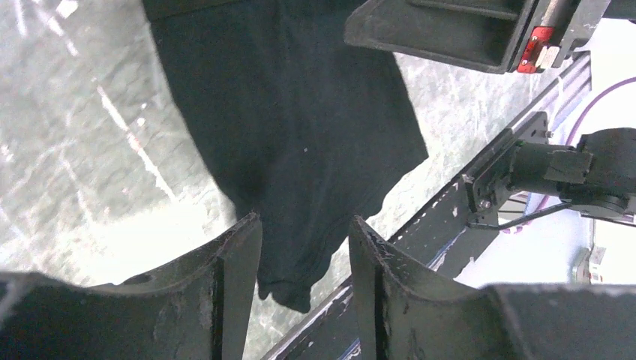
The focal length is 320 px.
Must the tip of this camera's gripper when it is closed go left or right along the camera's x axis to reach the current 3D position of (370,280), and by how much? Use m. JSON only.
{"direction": "right", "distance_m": 0.021}

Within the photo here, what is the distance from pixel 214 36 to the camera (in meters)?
0.189

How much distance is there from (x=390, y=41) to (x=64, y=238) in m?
0.199

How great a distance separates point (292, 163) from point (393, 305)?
17.8cm

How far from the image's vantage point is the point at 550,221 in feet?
1.821

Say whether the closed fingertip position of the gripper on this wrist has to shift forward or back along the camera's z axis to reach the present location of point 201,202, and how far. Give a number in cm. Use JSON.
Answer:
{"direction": "forward", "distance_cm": 5.8}

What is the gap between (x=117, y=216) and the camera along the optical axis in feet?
0.594

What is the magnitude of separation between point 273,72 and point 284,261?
131mm

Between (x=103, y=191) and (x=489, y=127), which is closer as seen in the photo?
(x=103, y=191)

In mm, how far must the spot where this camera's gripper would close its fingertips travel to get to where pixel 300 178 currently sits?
92

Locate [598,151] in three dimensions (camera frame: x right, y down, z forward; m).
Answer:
(0.295, -0.032, 0.335)

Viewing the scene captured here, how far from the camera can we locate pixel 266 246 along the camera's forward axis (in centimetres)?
22.3

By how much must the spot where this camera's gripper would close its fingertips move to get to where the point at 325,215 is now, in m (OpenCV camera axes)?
(0.012, 0.009, 0.109)

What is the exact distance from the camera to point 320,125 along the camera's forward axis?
0.248 metres

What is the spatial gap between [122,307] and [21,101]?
164mm

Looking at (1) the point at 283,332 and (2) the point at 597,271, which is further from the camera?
(2) the point at 597,271

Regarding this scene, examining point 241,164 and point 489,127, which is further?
point 489,127

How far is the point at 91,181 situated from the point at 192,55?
8.9cm

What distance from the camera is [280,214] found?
9.04 inches

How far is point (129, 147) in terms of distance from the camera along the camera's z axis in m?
0.179

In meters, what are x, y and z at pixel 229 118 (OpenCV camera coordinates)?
(-0.055, -0.040, 0.203)

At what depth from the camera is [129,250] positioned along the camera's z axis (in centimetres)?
18.7

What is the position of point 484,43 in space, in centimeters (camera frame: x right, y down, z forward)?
(8.0, -6.7, 15.4)

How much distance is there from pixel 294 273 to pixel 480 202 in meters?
0.265

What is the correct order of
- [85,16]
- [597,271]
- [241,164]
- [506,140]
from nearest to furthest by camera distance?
1. [85,16]
2. [241,164]
3. [506,140]
4. [597,271]

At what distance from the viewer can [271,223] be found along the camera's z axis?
0.741 ft

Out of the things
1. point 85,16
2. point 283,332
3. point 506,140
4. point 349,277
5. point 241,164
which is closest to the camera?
point 85,16
